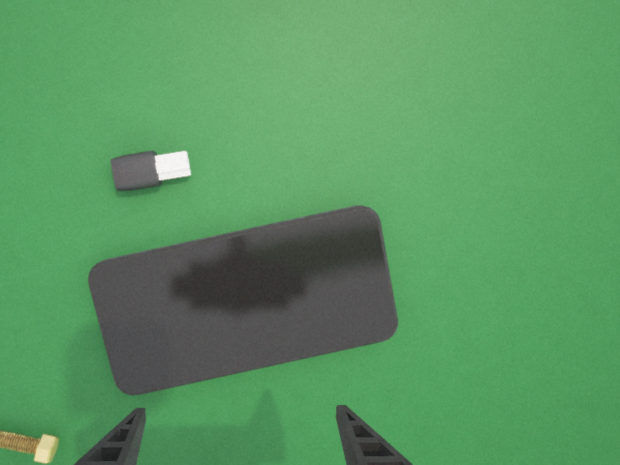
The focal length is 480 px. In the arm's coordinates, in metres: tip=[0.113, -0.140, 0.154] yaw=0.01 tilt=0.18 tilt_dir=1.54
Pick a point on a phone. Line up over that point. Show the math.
Phone: pixel (244, 299)
Going straight down, the gripper lands at: (240, 330)
Error right in the picture ~ 0.002 m
Error up in the picture ~ 0.016 m
Picture right, in the arm's axes = (cos(yaw), sin(yaw)) = (cos(0.01), sin(0.01)) = (1.000, 0.010)
Picture up, in the arm's axes = (-sin(yaw), cos(yaw)) = (-0.010, 1.000)
Move = error right * picture right + error up * picture up = 0.002 * (1.000, 0.010) + 0.016 * (-0.010, 1.000) = (0.002, 0.016) m
Target = tip + move = (0.113, -0.140) + (0.002, 0.016) = (0.115, -0.124) m
Length of the move = sqrt(0.002**2 + 0.016**2) = 0.016 m
Lined up to begin with (within 0.02 m)? 0.016 < 0.02, so yes
